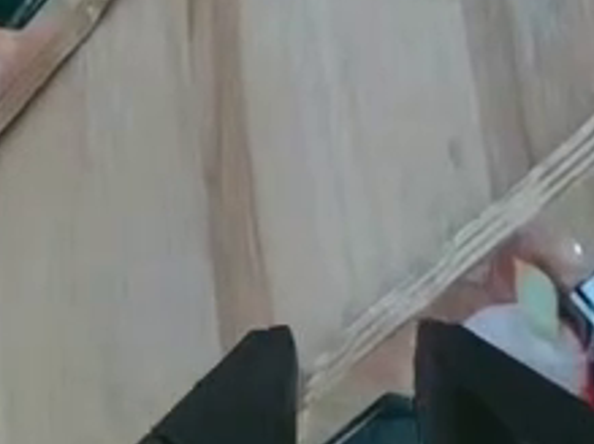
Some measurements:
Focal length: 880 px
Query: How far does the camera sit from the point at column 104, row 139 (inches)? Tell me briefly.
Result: About 6.1 in from the camera.
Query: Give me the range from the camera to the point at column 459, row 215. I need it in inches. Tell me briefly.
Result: 5.1 in or so.
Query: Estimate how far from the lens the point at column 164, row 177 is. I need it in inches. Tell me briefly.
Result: Around 5.9 in.
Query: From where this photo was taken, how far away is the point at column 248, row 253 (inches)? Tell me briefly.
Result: 5.6 in, roughly.
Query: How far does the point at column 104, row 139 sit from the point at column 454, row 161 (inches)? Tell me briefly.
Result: Somewhere around 2.5 in.
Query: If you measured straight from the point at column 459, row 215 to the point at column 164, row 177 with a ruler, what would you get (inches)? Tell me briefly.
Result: Somewhere around 2.0 in.
